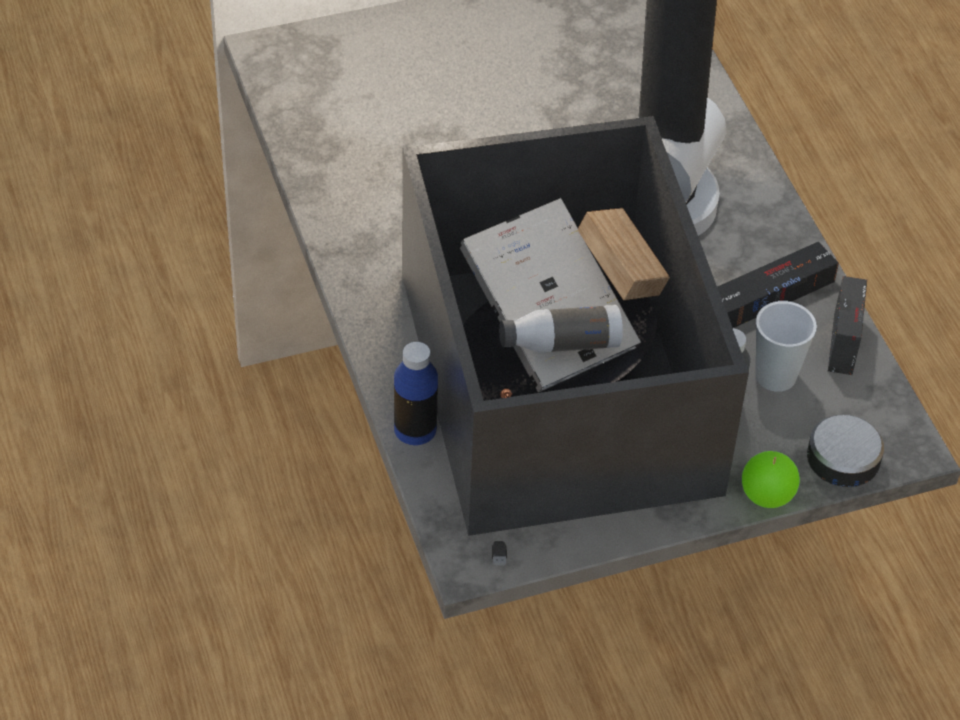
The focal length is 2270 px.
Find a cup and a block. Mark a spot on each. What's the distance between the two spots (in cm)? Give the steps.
Cup: at (782, 343), depth ≈ 270.3 cm
Block: at (623, 254), depth ≈ 258.1 cm
Difference in the image plane ≈ 22.1 cm
Depth difference = 270.3 − 258.1 = 12.2 cm
Total distance = √(difference in the image plane² + depth difference²) = √(22.1² + 12.2²) = 25.2 cm
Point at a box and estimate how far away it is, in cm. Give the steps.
Pixel: (847, 325)
Edge pixels: (842, 373), (853, 277)
Apparent span = √((853 − 842)² + (373 − 277)²) = 97 px
Physical span ≈ 11.6 cm
Depth = focal length × physical span ÷ apparent span = 2270 × 11.6 ÷ 97 = 271.5 cm
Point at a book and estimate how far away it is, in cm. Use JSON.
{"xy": [543, 279], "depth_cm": 260.1}
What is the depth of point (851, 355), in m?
2.689
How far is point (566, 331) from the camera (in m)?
2.534
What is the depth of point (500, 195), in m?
2.706
